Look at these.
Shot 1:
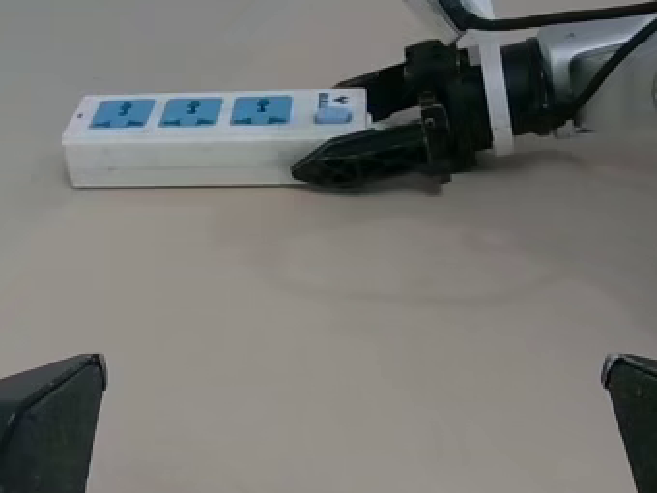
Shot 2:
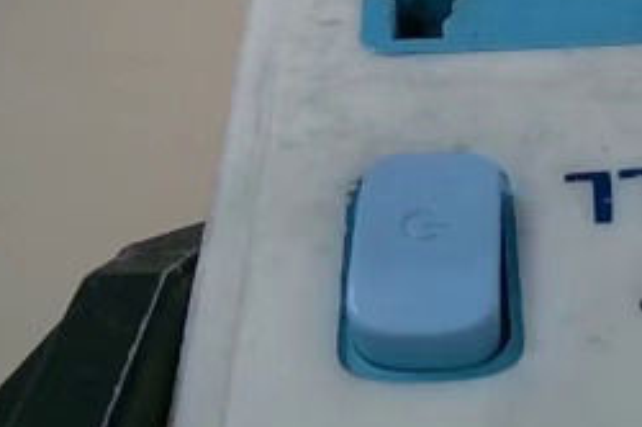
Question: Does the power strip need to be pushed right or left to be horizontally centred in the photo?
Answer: Left.

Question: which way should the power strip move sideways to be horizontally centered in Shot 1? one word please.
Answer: Right.

